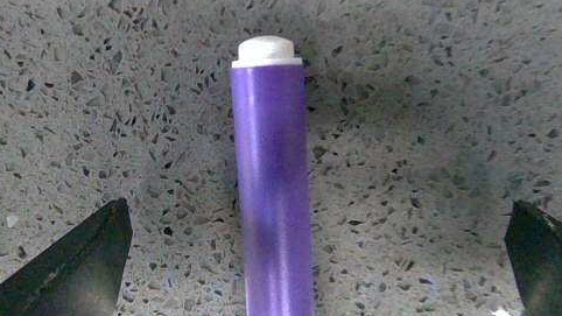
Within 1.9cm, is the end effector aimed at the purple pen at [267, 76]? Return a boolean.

false

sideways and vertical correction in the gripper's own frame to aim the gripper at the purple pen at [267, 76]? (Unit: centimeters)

1.0 to the left, 3.0 up

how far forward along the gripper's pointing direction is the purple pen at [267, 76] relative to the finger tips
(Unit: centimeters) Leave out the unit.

0.9

